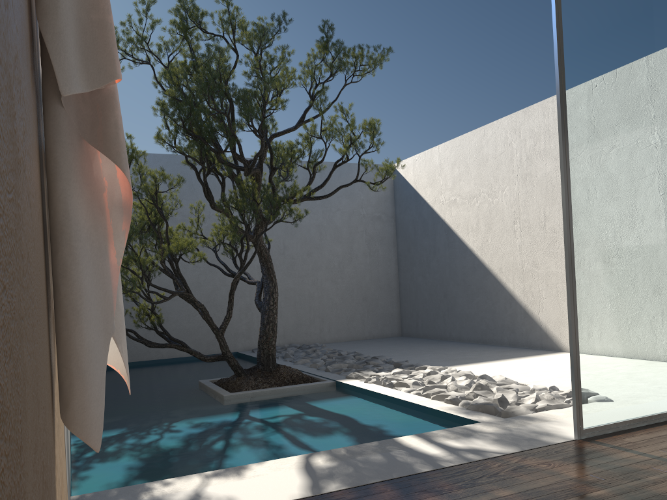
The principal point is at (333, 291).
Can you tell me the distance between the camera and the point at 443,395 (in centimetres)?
399

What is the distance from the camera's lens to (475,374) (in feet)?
16.6

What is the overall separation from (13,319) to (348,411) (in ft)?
12.1

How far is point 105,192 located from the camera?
126 centimetres

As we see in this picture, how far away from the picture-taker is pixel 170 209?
539 cm

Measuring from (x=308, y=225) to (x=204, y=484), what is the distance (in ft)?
21.0

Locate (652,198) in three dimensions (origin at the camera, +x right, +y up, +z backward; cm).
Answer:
(172, 50, -311)

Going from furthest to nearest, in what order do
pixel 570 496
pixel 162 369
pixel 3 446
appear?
pixel 162 369 > pixel 570 496 > pixel 3 446

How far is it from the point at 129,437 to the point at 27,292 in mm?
3306

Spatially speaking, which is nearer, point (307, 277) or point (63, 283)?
point (63, 283)

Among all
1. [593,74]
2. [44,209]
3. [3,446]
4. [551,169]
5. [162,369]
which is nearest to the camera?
[3,446]

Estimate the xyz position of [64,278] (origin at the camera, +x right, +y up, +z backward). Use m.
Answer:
(-0.50, 0.02, -1.08)

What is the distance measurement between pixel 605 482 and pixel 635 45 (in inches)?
90.2

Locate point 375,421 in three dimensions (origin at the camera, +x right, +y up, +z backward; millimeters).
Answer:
(268, -827, -3669)

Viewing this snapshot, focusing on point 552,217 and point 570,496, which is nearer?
point 570,496

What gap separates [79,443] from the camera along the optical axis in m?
3.50

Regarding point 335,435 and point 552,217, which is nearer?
point 335,435

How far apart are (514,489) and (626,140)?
1.96m

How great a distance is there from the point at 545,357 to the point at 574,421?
126 inches

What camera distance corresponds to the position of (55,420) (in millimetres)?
1176

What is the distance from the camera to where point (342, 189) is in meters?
8.86

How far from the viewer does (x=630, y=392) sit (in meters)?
3.02

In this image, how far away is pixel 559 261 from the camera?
6.22 m
